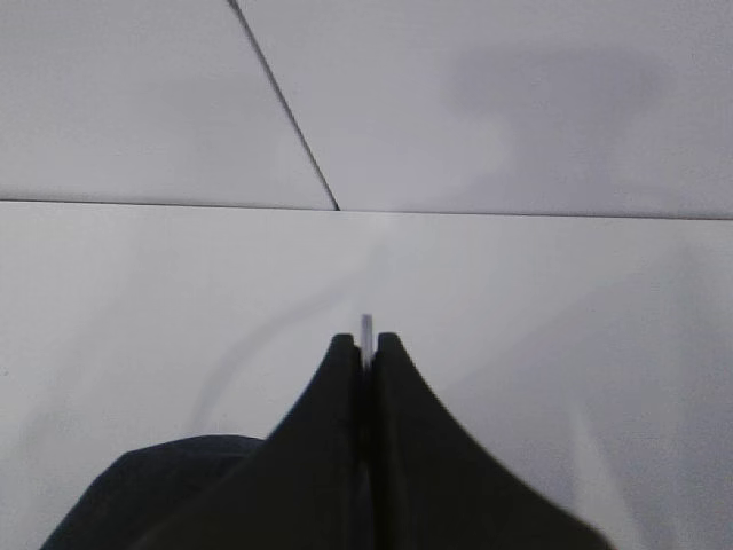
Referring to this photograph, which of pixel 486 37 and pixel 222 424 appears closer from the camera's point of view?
pixel 486 37

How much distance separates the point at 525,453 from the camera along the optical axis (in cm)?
28.9

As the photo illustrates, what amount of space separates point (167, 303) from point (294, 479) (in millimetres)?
364

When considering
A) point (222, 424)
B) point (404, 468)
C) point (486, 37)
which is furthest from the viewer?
point (222, 424)

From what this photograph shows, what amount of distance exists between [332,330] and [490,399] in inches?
4.25

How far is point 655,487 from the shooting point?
26.5 centimetres

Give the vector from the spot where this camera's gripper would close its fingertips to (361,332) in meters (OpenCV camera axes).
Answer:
(-0.004, 0.024, 0.231)

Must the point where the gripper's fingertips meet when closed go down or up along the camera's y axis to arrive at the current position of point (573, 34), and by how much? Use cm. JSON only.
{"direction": "up", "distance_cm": 12.0}

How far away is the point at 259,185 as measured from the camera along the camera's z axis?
1.329 ft

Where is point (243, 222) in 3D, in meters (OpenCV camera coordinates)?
(-0.096, -0.024, 0.430)

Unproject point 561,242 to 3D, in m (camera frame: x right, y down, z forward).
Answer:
(0.121, -0.008, 0.354)

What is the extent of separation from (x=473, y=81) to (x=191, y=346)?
0.818 ft

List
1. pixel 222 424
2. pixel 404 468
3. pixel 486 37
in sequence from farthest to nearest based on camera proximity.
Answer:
pixel 222 424 → pixel 486 37 → pixel 404 468

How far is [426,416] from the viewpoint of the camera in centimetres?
8.5

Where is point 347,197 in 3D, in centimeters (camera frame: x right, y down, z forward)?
(-1.5, -4.0, 39.7)

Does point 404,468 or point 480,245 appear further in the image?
point 480,245

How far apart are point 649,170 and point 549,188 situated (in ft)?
0.18

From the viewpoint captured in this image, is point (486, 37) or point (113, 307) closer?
point (486, 37)

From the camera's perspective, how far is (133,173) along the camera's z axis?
0.43 meters

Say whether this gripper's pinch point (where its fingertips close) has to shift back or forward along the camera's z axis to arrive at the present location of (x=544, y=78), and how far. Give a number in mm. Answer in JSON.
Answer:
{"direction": "forward", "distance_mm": 146}

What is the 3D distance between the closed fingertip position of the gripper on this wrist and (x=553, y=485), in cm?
20.1

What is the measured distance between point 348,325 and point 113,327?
17.8cm

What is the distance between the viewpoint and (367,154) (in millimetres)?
347

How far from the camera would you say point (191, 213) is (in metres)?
0.45

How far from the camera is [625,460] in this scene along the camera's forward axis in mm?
274

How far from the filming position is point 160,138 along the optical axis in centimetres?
37.3

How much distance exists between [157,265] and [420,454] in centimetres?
39.2
